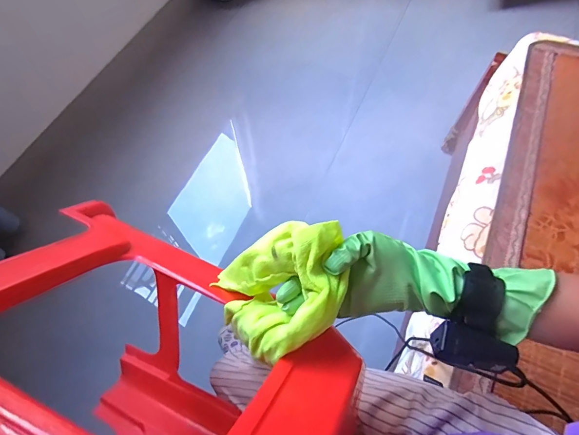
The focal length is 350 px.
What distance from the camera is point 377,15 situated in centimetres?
198.2

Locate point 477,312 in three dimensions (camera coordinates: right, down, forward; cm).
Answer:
(17.9, 9.0, 33.2)

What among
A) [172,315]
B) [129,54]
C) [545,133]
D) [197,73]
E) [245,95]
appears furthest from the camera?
[245,95]

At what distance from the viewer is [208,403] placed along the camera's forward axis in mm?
572

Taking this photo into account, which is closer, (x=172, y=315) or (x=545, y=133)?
(x=172, y=315)

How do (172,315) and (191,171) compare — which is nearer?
(172,315)

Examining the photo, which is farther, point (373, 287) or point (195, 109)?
point (195, 109)

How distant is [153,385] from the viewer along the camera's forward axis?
2.024ft

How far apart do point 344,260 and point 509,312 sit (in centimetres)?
16.0

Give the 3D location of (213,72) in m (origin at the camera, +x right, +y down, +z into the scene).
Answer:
(-0.479, -0.914, 2.202)

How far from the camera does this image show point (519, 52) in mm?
810

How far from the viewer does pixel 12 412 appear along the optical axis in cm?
23.3

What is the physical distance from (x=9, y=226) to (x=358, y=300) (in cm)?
130.2

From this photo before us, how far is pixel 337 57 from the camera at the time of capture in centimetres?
211.8

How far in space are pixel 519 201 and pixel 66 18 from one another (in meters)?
1.896

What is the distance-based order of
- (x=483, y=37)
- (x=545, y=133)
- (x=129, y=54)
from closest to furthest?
(x=545, y=133), (x=483, y=37), (x=129, y=54)

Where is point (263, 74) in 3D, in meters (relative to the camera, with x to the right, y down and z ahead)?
(-0.171, -0.933, 2.280)

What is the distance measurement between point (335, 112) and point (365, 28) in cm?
53.0

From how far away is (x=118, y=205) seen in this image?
2.128 m

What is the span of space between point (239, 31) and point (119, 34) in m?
0.670

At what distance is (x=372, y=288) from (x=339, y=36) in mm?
2062

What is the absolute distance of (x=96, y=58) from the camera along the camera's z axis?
5.589 feet

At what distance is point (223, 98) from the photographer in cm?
232.1
